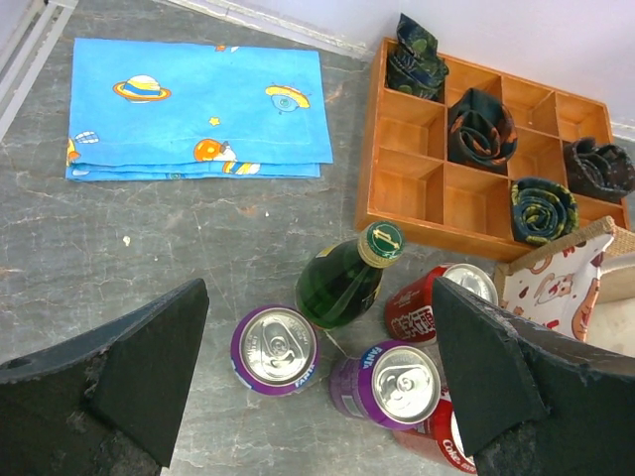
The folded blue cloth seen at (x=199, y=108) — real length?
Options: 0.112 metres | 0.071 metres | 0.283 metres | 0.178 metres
0.283 metres
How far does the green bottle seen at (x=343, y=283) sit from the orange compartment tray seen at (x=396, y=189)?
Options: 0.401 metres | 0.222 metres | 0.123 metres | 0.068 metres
0.222 metres
